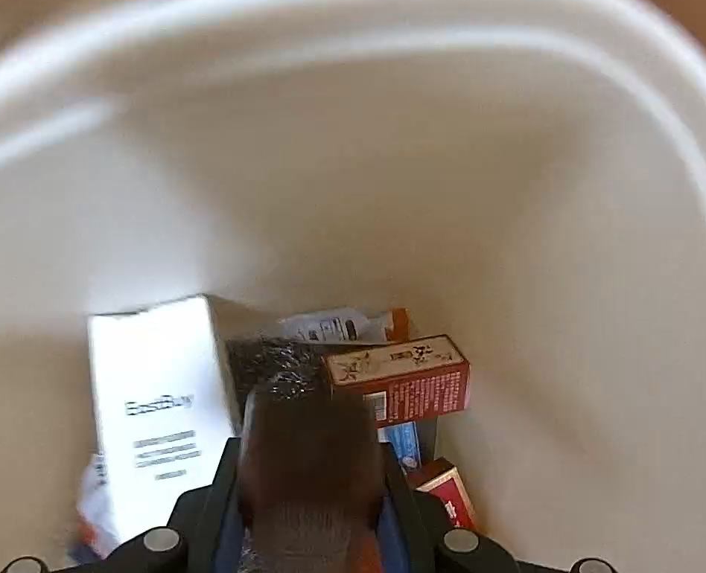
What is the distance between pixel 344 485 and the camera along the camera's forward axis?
0.310 feet

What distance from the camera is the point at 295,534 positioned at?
9.8 cm

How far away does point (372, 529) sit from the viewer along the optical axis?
0.100 meters

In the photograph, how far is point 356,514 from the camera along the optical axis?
0.312 ft

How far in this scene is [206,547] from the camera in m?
0.072

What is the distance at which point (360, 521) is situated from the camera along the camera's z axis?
97mm

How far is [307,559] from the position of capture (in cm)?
10.6

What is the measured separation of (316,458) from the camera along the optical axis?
3.88 inches

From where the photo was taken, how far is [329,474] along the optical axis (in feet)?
0.314
